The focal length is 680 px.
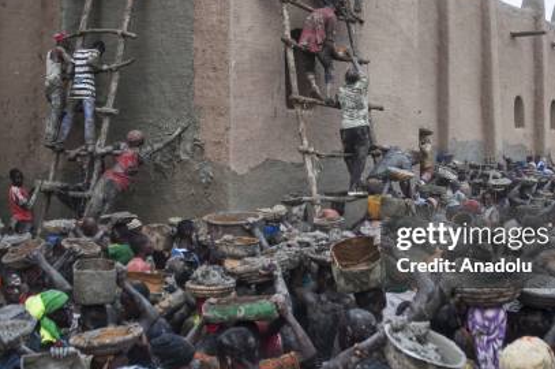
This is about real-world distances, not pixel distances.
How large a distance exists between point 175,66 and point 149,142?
1.21m

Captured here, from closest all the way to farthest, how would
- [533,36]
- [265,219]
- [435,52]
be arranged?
[265,219]
[435,52]
[533,36]

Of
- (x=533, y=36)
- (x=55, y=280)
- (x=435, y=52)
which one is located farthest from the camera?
(x=533, y=36)

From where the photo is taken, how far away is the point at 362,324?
386 cm

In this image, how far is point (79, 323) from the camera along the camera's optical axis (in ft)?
15.9

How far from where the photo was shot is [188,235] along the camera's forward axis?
7.41m

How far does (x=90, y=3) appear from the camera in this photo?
34.8ft

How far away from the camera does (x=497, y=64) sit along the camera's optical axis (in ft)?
64.5

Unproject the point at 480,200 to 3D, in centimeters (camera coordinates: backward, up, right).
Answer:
(-1032, -24, 311)

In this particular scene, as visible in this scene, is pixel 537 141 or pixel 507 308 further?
pixel 537 141

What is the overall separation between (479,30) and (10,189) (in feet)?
46.1

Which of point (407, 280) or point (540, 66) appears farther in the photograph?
point (540, 66)

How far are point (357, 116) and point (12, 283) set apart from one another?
5586 mm

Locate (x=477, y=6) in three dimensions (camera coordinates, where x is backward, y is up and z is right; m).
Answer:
(-19.36, 5.17, 5.82)

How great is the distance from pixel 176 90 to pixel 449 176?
4.44 meters

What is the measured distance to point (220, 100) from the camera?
31.1 feet

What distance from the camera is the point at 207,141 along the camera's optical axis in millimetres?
9593

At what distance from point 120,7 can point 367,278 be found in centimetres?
790

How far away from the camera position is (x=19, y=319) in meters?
3.88

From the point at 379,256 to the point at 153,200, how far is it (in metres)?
6.17

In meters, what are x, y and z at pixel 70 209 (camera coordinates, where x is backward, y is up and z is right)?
(-11.20, -0.40, -3.35)

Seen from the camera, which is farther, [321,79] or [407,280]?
[321,79]

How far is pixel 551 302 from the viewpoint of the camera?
3.67m
